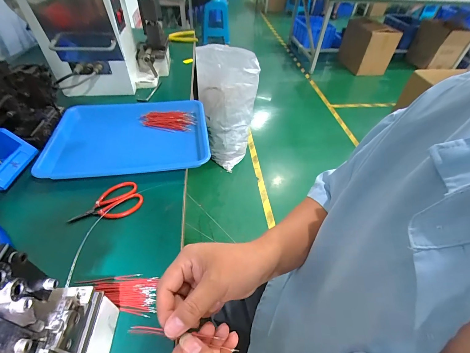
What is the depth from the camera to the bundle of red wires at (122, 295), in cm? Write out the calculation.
Opposite edges: (74, 283), (156, 296)
Real span across the line of sight ≈ 11.3 cm
Apparent span = √((156 − 74)² + (296 − 283)²) = 83 px
Focal length ≈ 240 px
Depth = focal length × real span ÷ apparent span = 240 × 11.3 ÷ 83 = 32.7 cm
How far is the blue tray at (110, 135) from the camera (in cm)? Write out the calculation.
Opposite edges: (33, 164), (210, 153)
Real span across the line of sight ≈ 40.2 cm
Apparent span = √((210 − 33)² + (164 − 153)²) = 177 px
Depth = focal length × real span ÷ apparent span = 240 × 40.2 ÷ 177 = 54.5 cm
